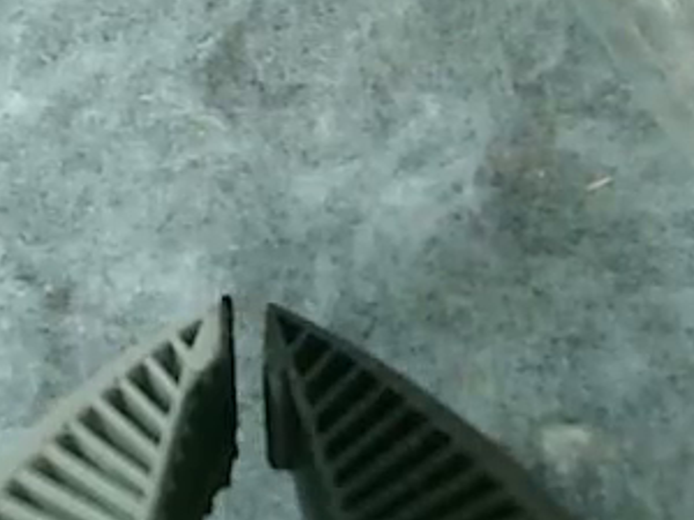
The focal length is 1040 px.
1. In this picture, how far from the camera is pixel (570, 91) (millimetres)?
146 millimetres
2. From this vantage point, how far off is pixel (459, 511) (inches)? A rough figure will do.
4 inches
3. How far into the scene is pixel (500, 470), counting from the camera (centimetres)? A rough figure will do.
10 centimetres
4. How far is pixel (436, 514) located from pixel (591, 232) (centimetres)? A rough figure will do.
6 centimetres
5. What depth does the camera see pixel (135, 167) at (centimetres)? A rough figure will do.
15 centimetres
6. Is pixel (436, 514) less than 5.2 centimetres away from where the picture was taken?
no
